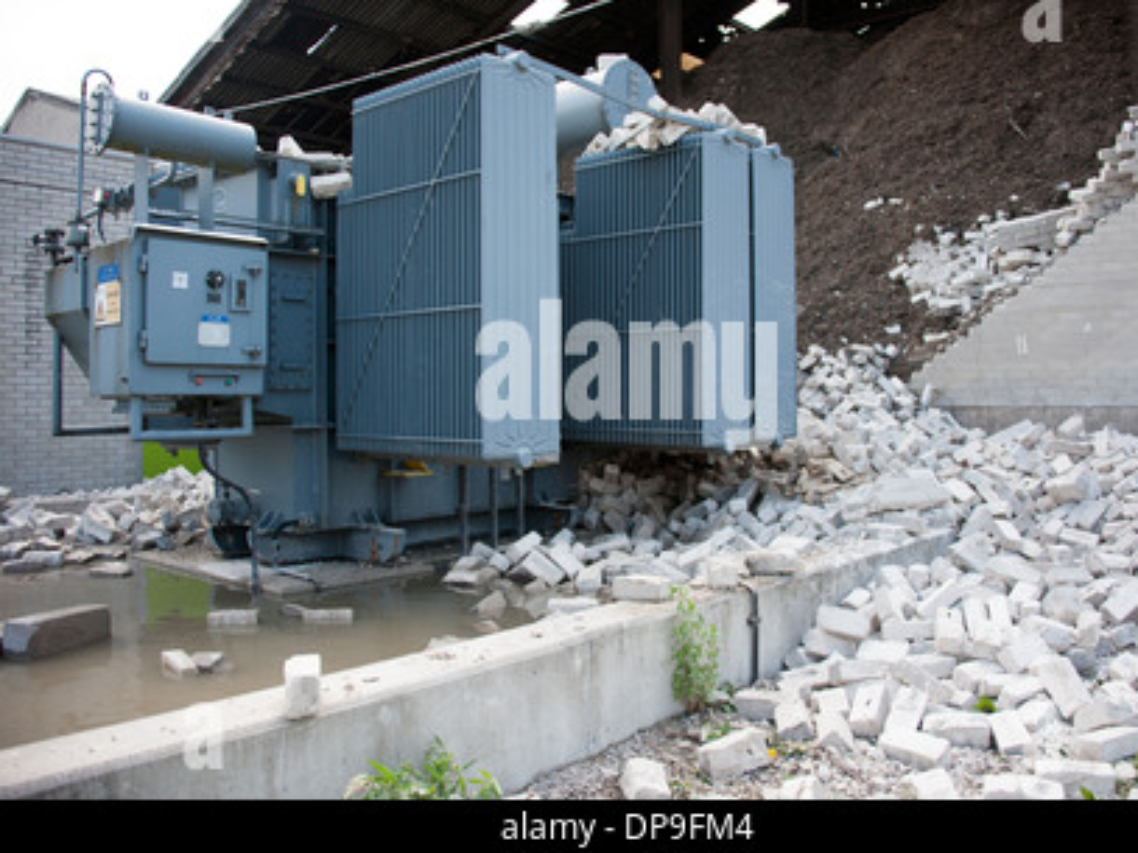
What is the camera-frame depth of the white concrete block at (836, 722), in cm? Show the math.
Edges: (834, 688), (843, 750)
Actual size across the view ≈ 32.8 cm
Apparent size = √((843 − 834)² + (750 − 688)²) = 63 px
Focal length ≈ 890 px
Distance from the camera = focal length × actual size / apparent size = 890 × 32.8 / 63 = 463.4 cm
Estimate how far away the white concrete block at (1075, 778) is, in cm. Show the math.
Edges: (1033, 771), (1118, 779)
Actual size across the view ≈ 38.0 cm
Apparent size = √((1118 − 1033)² + (779 − 771)²) = 85 px
Distance from the camera = focal length × actual size / apparent size = 890 × 38.0 / 85 = 397.9 cm
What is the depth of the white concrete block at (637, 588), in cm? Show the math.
Edges: (610, 586), (672, 590)
Actual size across the view ≈ 37.9 cm
Apparent size = √((672 − 610)² + (590 − 586)²) = 62 px
Distance from the camera = focal length × actual size / apparent size = 890 × 37.9 / 62 = 544.0 cm
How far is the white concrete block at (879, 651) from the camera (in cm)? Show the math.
Edges: (857, 649), (909, 653)
Actual size across the view ≈ 32.1 cm
Apparent size = √((909 − 857)² + (653 − 649)²) = 52 px
Distance from the camera = focal length × actual size / apparent size = 890 × 32.1 / 52 = 549.4 cm
